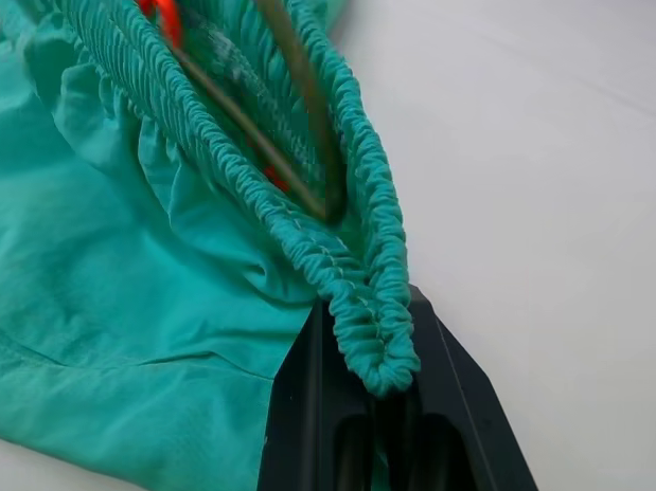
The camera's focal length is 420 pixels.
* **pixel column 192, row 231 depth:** 12 cm.
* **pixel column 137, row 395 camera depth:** 11 cm.
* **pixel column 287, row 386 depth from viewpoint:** 6 cm.
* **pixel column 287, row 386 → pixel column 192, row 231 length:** 7 cm.
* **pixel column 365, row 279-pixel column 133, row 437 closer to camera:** Pixel column 365, row 279.
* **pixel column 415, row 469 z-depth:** 6 cm.
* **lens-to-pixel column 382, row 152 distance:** 8 cm.
